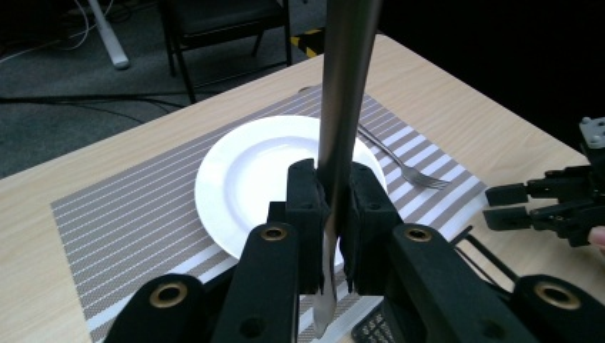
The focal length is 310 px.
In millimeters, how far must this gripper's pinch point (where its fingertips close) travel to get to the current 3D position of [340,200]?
20

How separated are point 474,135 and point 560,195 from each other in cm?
15.5

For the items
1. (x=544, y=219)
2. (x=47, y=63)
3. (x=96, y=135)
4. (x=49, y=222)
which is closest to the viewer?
(x=544, y=219)

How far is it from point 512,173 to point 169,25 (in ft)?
3.522

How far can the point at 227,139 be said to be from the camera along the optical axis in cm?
37.5

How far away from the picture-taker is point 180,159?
0.396 meters

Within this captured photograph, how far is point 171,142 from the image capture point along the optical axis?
1.358 ft

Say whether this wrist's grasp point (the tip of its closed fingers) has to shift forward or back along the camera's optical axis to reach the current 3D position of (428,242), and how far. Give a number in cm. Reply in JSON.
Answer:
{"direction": "back", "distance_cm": 4.4}

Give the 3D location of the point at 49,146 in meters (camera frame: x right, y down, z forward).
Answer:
(-0.972, -0.094, 1.183)

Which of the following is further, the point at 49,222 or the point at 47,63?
the point at 47,63

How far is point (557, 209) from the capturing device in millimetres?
290

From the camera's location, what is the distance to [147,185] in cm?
36.8

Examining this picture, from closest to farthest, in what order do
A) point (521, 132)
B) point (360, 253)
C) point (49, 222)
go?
point (360, 253)
point (49, 222)
point (521, 132)

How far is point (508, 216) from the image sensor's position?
0.321 metres

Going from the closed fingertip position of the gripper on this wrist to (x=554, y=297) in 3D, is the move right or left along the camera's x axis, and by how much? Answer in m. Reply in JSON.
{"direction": "right", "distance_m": 0.035}

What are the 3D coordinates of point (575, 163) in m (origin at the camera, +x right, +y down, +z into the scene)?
(0.394, -0.010, 0.439)

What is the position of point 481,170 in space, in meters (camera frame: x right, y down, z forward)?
(0.248, 0.000, 0.421)

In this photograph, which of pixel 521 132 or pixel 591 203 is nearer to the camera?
pixel 591 203

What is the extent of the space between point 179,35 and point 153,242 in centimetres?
87.9

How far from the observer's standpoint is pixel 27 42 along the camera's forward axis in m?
1.574

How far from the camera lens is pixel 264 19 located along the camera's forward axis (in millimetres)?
1074

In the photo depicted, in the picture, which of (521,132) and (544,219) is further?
(521,132)

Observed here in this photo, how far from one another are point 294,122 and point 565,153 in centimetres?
40.3

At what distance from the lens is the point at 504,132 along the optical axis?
47.0 cm

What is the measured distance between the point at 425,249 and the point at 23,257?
0.393 metres

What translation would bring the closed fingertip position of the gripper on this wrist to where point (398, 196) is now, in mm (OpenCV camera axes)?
(111, 25, 271)

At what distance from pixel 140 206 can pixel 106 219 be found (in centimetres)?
3.6
